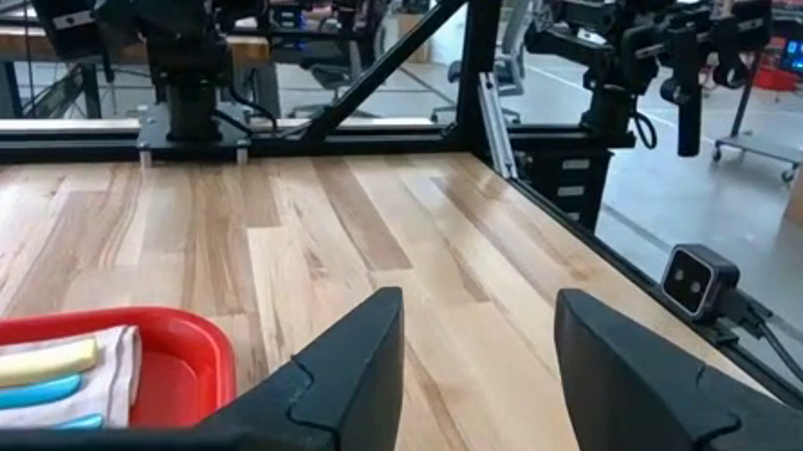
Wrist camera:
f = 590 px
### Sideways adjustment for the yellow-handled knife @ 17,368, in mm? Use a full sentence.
The lateral shift required before the jaws line up with the yellow-handled knife @ 17,368 is 251mm to the left.

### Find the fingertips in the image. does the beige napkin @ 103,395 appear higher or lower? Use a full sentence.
In the image, the beige napkin @ 103,395 appears lower than the fingertips.

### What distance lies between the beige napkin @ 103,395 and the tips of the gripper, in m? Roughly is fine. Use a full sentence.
The gap between the jaw tips and the beige napkin @ 103,395 is about 0.29m.

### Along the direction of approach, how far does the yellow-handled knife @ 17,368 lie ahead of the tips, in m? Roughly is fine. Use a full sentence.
Looking down the gripper's axis, the fingertips are behind the yellow-handled knife @ 17,368 by 0.19m.

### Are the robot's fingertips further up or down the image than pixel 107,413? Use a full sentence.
The robot's fingertips are further up in the image.

